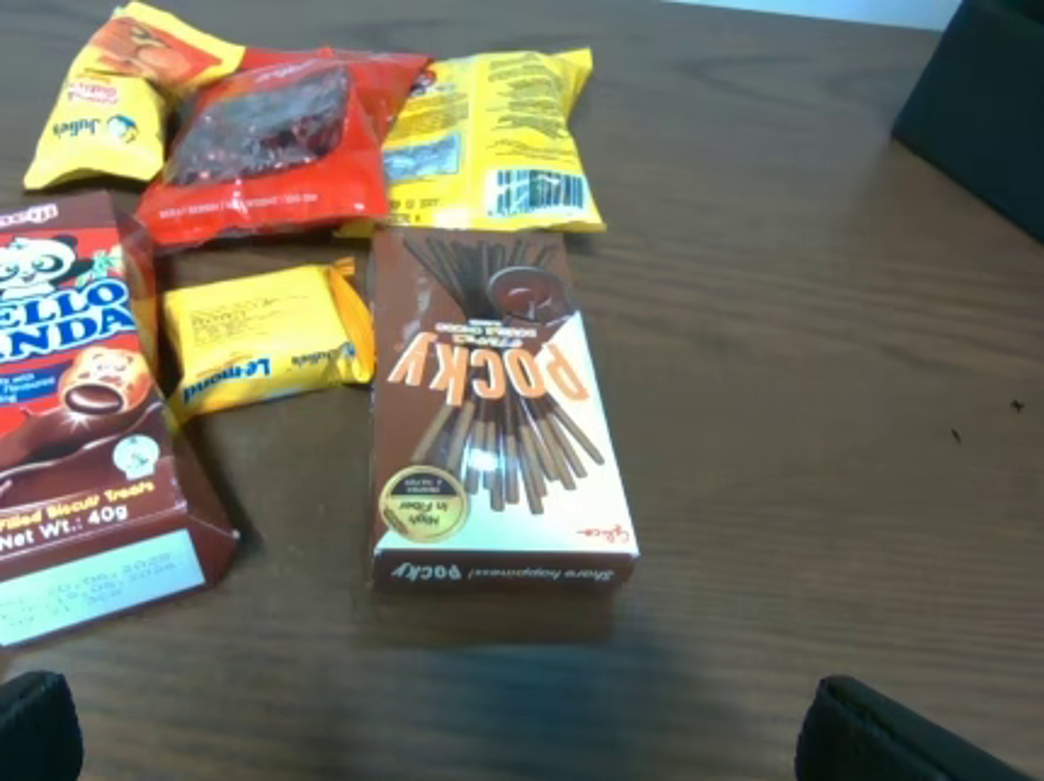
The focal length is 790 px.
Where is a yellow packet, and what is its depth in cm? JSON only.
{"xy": [273, 328], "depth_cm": 26.6}
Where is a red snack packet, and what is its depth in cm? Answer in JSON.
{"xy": [273, 170], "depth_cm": 30.8}
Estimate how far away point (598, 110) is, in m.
0.433
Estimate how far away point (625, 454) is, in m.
0.278
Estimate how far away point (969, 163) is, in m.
0.408
